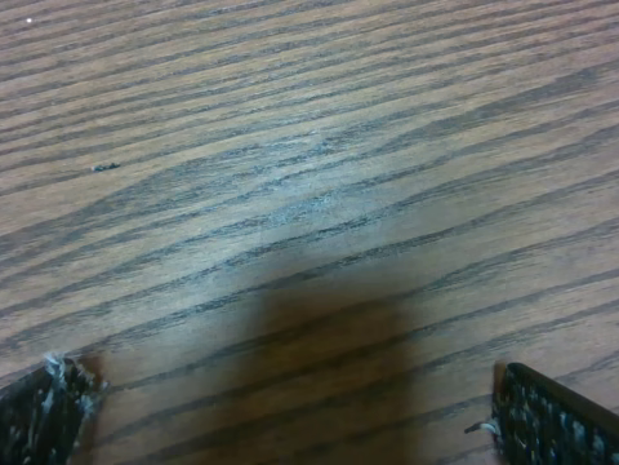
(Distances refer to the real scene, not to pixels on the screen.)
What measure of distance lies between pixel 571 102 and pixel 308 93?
0.068m

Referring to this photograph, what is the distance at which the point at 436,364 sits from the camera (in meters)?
0.100

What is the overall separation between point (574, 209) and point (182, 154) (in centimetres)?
10.0

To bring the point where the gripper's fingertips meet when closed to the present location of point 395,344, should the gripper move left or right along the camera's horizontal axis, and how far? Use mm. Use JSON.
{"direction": "right", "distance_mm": 24}

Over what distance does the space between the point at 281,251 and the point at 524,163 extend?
0.065 meters

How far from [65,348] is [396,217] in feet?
0.289

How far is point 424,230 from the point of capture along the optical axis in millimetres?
105

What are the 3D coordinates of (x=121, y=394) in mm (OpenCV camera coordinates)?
(-45, 39, 99)

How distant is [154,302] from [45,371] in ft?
0.090

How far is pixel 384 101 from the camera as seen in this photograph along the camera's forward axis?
109 mm

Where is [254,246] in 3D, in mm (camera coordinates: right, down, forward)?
(-14, 3, 104)

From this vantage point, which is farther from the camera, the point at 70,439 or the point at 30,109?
the point at 30,109

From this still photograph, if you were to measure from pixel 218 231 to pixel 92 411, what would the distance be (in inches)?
2.08

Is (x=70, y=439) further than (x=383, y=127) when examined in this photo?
No

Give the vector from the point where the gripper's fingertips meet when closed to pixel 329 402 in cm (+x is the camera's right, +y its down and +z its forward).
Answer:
(0.8, 0.6, 0.4)

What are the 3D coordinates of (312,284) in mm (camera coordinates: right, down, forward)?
(1, 13, 103)

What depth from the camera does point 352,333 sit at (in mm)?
101

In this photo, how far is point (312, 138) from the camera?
108mm

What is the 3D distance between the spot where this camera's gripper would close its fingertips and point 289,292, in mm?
21

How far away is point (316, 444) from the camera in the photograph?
0.098 metres

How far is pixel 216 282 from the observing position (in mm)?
103

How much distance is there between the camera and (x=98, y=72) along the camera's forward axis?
4.33 inches

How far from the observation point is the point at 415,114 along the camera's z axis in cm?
10.9
